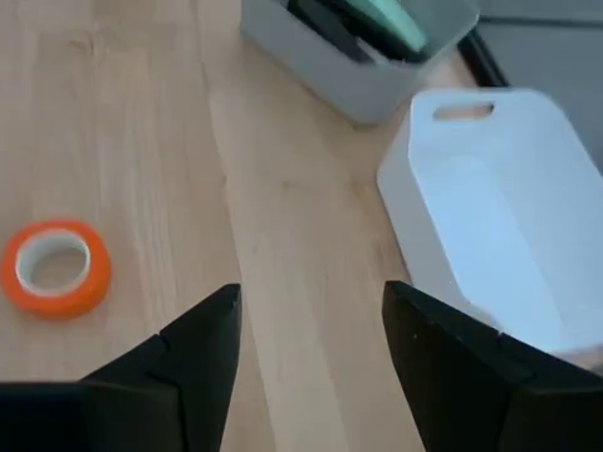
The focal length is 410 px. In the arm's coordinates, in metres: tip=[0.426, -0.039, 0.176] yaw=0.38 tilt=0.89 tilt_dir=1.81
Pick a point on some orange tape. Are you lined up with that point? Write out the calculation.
Orange tape: pixel (50, 236)
Where the gripper would land if it went straight down: (239, 390)
Offset right in the image ≈ -0.127 m
Offset up in the image ≈ 0.084 m
Image right, in the arm's axes = (cos(yaw), sin(yaw)) = (cos(0.38), sin(0.38)) = (0.929, 0.371)
Image up, in the arm's axes = (-sin(yaw), cos(yaw)) = (-0.371, 0.929)
Move = offset right × image right + offset up × image up = -0.127 × (0.929, 0.371) + 0.084 × (-0.371, 0.929) = (-0.149, 0.031) m
Goal = tip + move = (0.426, -0.039) + (-0.149, 0.031) = (0.277, -0.008) m
Length of the move = √((-0.149)² + 0.031²) = 0.152 m
Lined up (within 0.02 m)? 0.152 ≥ 0.02, so no
